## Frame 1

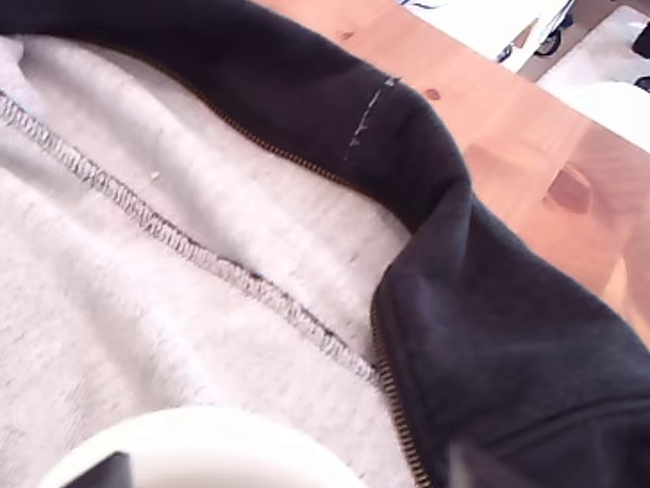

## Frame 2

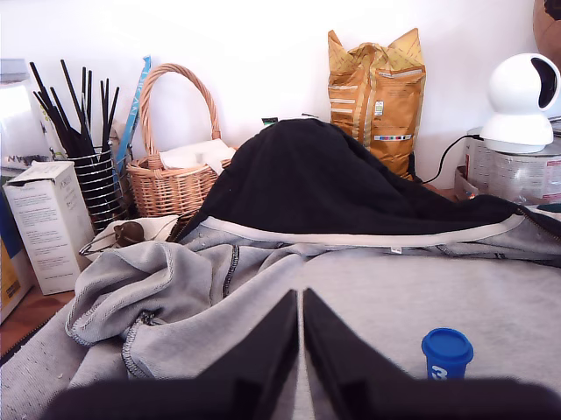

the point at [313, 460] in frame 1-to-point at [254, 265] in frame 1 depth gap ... 13.3 centimeters
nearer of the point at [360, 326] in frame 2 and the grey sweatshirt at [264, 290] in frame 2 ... the point at [360, 326] in frame 2
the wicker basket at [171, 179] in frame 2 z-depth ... 62.2 centimeters
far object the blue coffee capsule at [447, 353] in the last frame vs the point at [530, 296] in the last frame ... the point at [530, 296] in the last frame
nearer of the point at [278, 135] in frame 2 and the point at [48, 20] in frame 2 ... the point at [278, 135] in frame 2
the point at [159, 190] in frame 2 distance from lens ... 62.7 centimeters
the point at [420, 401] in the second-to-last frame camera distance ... 28.7 centimeters
